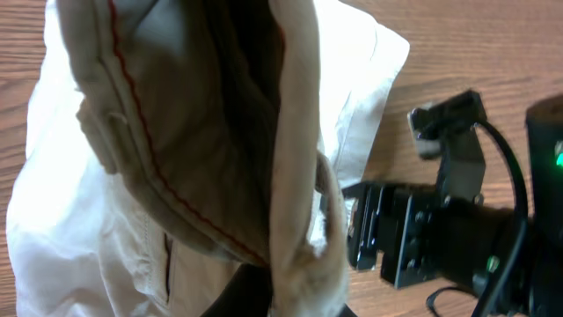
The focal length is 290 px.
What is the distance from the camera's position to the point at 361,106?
268 mm

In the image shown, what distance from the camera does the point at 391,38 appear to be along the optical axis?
268 mm

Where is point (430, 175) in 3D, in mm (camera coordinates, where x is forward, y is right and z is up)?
(318, 166, -18)

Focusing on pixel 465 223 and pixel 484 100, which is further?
pixel 484 100

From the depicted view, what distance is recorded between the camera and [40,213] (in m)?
0.214

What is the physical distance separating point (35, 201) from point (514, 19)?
0.473 meters

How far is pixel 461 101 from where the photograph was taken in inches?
8.00

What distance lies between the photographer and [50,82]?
0.699 ft

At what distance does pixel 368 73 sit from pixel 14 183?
0.992 ft

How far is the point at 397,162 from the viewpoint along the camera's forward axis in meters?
0.305

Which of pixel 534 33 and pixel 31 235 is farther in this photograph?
pixel 534 33

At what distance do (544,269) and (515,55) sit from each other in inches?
10.59

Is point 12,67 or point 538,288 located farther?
point 12,67

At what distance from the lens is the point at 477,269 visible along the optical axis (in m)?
0.159

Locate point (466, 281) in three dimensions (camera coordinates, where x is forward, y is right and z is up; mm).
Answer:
(165, 108, -71)

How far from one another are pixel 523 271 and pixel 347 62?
19.4 cm

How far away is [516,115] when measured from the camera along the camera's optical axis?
32.5 cm
